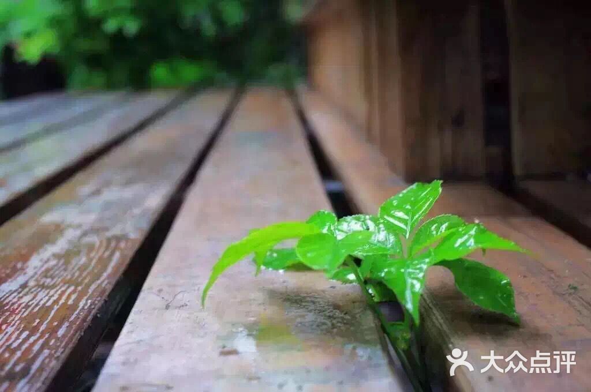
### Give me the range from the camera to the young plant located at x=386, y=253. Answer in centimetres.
About 43.1 centimetres from the camera.

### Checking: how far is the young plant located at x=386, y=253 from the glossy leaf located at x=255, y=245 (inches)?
Estimated: 2.2 inches.

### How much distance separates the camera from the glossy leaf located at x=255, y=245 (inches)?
It's 16.9 inches away.

